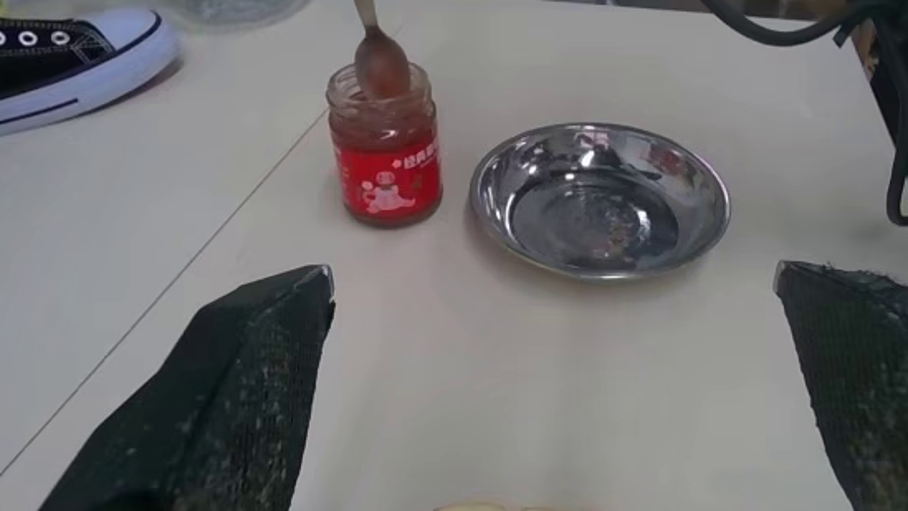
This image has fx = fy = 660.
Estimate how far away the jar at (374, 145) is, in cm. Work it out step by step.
True span ≈ 5.3 cm
Edges: (335, 149), (435, 141)
Apparent span = √((435 - 335)² + (149 - 141)²) = 100 px
Distance from the camera = focal length · true span / apparent span = 660 · 5.3 / 100 = 35.0 cm
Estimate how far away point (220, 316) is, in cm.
7.5
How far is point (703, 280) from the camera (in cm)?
33.5
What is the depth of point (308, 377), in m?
0.092
